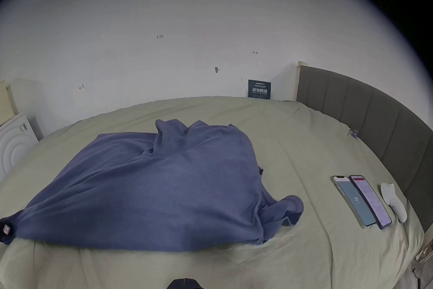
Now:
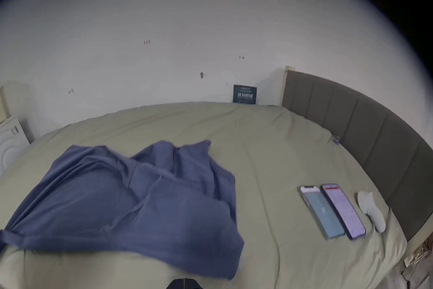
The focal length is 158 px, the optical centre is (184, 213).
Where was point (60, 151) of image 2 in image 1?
[73, 142]
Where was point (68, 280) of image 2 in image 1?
[90, 281]
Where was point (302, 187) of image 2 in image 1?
[335, 176]
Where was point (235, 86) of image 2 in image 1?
[250, 81]
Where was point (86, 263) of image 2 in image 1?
[114, 259]
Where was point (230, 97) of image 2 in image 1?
[245, 92]
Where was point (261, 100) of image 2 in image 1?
[275, 95]
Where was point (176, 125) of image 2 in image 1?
[199, 115]
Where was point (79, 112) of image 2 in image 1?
[90, 107]
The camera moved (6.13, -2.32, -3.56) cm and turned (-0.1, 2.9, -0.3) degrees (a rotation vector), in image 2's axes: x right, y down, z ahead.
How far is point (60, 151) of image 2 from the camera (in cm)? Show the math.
In image 1: (73, 142)
Lens distortion: too large to triangulate
Depth by eye ≈ 53.3 cm
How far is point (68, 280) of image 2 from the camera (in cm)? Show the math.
In image 1: (90, 281)
Lens distortion: too large to triangulate
Depth by eye ≈ 20.7 cm
